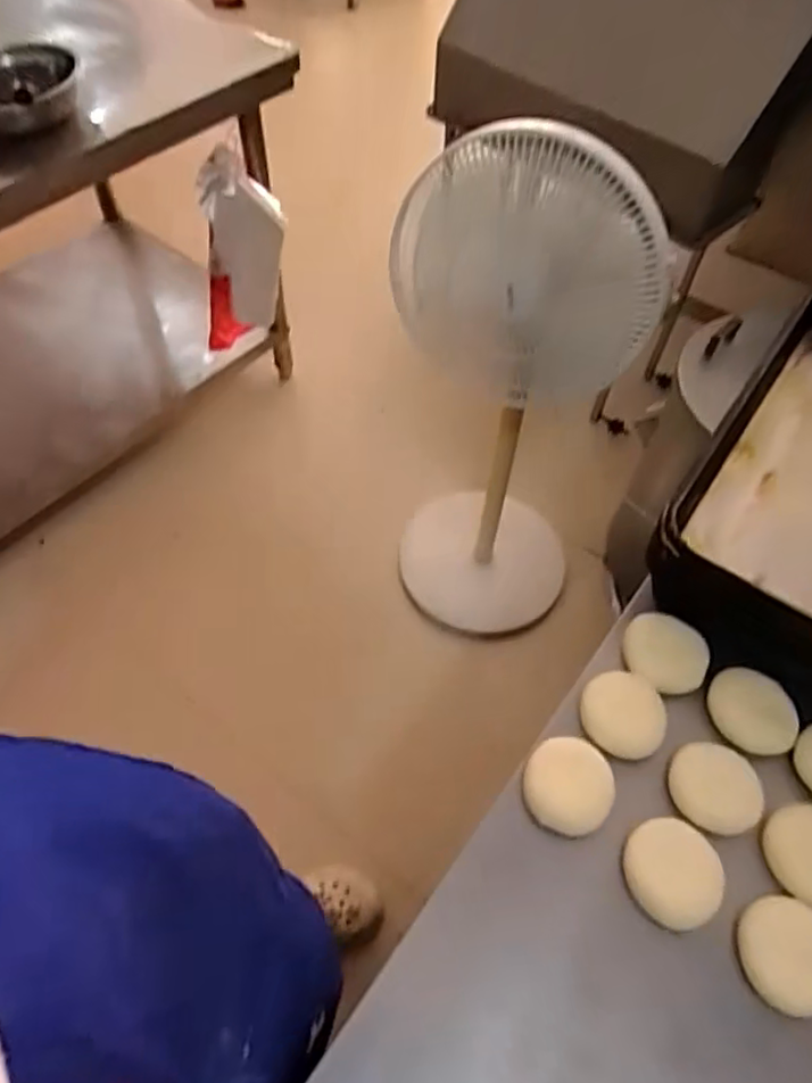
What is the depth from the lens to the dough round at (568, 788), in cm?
50.9
